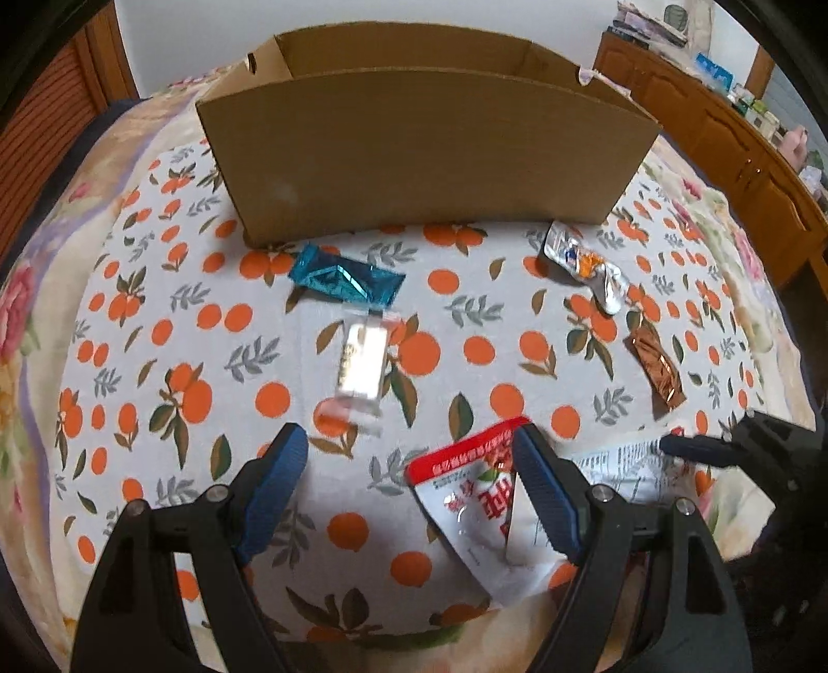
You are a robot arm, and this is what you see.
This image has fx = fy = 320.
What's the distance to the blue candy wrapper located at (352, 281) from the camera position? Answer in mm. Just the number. 184
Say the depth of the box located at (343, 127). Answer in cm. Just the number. 13.8
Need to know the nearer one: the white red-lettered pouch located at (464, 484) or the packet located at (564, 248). white red-lettered pouch
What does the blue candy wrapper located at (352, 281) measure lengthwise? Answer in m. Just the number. 0.067
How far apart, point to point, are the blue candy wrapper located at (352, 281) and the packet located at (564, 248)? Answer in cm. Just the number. 16.3
